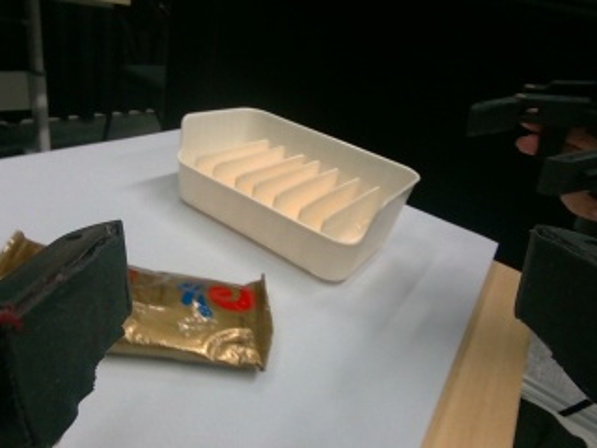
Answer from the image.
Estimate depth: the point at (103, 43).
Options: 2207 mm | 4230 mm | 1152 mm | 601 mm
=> 2207 mm
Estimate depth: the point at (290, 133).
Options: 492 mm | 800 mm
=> 492 mm
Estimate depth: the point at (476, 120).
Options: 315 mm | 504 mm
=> 315 mm
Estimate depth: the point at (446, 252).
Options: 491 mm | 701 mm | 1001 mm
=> 491 mm
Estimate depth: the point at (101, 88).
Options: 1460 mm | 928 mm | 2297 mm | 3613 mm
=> 2297 mm
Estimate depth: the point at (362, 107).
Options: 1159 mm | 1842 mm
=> 1159 mm
